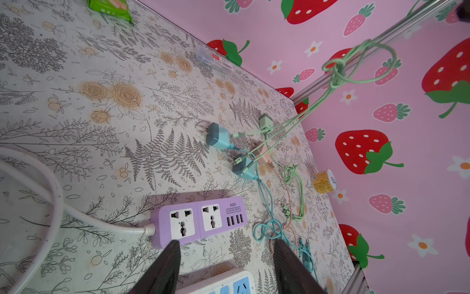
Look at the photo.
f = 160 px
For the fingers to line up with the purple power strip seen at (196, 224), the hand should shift 4.3 centimeters to the left.
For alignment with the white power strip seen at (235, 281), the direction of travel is right.
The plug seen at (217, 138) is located 25.4 centimeters from the end effector's fingertips.
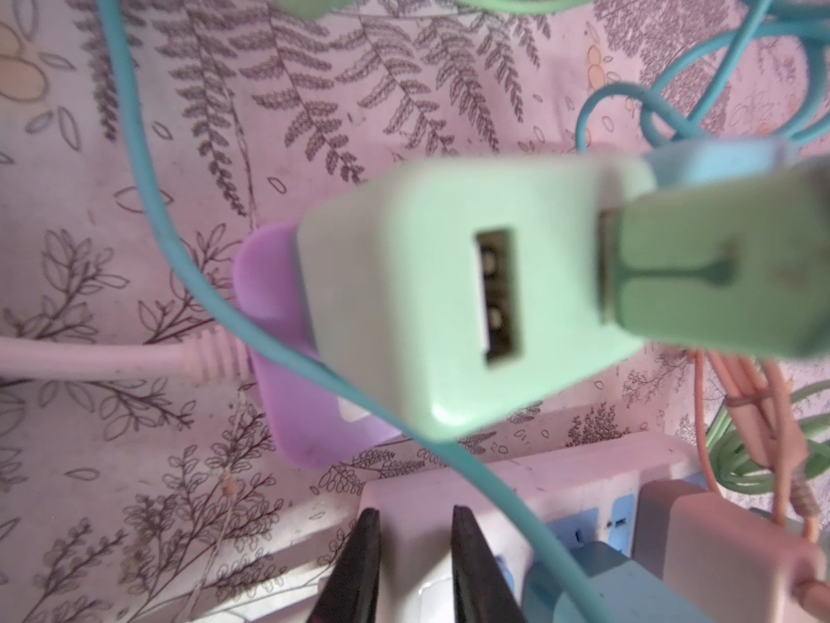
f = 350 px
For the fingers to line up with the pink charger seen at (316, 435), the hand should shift 2.1 centimeters to the left.
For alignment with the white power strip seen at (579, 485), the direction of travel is right.
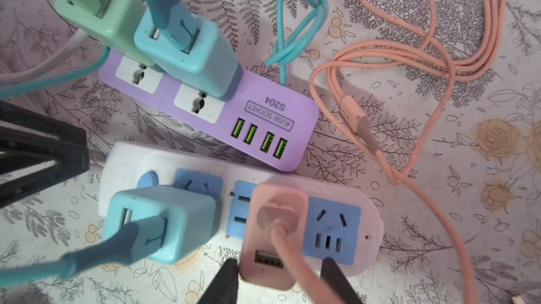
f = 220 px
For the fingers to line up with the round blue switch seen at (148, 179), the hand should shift 8.6 centimeters to the left.
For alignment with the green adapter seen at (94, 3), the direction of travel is left.
